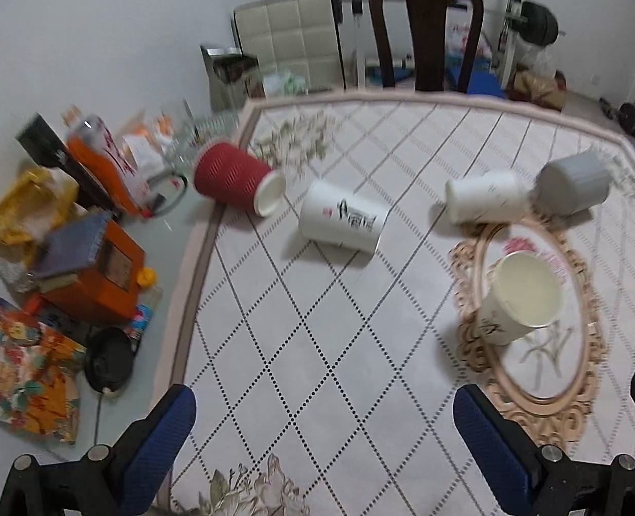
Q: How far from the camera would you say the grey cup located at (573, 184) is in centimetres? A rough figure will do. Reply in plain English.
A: Looks like 30 cm.
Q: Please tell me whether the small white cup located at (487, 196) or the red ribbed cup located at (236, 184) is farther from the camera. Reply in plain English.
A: the red ribbed cup
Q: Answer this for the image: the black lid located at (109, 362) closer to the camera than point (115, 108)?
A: Yep.
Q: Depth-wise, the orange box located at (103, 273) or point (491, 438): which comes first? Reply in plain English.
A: I'd say point (491, 438).
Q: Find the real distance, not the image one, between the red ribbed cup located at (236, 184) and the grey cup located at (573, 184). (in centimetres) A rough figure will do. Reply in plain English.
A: ~43 cm
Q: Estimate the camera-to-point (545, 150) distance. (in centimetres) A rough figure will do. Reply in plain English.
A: It's about 42 cm away.
